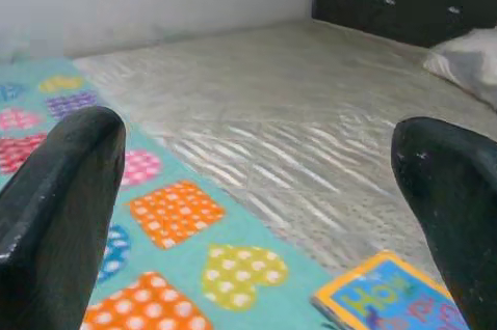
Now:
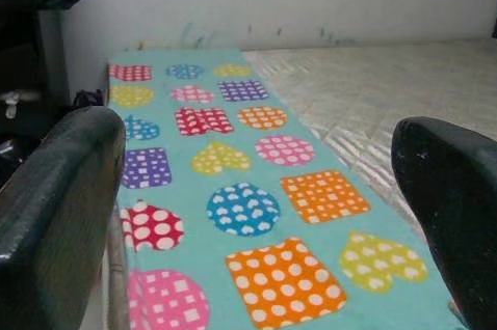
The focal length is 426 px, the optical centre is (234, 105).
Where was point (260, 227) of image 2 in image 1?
[108, 269]
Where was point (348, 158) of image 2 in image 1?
[197, 162]
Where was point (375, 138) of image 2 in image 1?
[222, 135]
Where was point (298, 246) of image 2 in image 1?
[155, 280]
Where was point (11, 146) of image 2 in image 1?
out of view
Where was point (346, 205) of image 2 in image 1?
[201, 217]
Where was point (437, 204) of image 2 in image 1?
on the gripper
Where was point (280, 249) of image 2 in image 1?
[134, 290]
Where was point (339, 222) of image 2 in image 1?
[195, 238]
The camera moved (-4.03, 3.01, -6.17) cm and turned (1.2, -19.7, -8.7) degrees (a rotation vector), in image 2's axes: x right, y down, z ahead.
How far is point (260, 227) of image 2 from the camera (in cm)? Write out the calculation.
In image 1: (108, 269)
Lens distortion: small
Without the rotation = (108, 269) rotated by (-1.2, 19.7, 8.7) degrees = (234, 262)
Parallax in y = 262 − 227 = 35 px
Pixels from centre = 262 − 105 = 157 px
Depth = (focal length × move down − pixels from centre × move ahead) ÷ parallax = (426 × 3.01 − 157 × (-6.17)) ÷ 35 = (1282.26 − (-968.69)) ÷ 35 = 2250.95 ÷ 35 = 64.3 cm
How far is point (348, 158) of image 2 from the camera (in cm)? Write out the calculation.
In image 1: (197, 162)
Lens distortion: small
Without the rotation = (197, 162) rotated by (-1.2, 19.7, 8.7) degrees = (336, 178)
Parallax in y = 178 − 158 = 20 px
Pixels from centre = 178 − 105 = 73 px
Depth = (focal length × move down − pixels from centre × move ahead) ÷ parallax = (426 × 3.01 − 73 × (-6.17)) ÷ 20 = (1282.26 − (-450.41)) ÷ 20 = 1732.67 ÷ 20 = 86.6 cm
